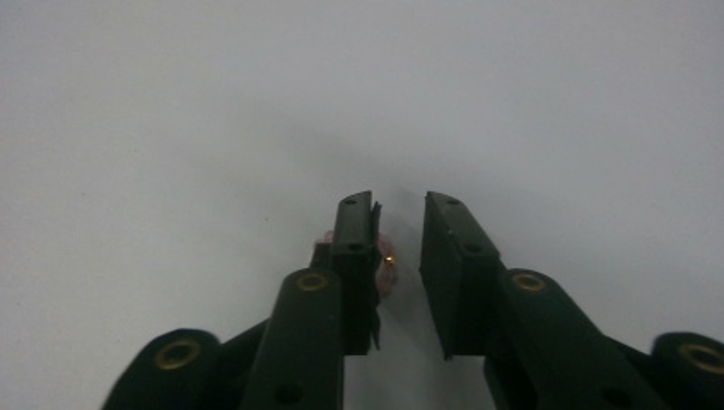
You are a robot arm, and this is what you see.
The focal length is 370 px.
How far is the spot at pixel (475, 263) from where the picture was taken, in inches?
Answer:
The spot at pixel (475, 263) sits about 2.8 in away.
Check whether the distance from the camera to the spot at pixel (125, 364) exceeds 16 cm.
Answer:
Nope
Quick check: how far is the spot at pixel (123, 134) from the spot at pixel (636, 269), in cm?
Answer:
18.1 cm
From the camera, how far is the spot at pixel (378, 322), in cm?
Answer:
Somewhere near 10.7 cm.
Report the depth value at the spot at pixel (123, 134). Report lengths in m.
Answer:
The spot at pixel (123, 134) sits about 0.134 m away.
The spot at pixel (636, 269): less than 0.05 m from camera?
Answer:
Nope
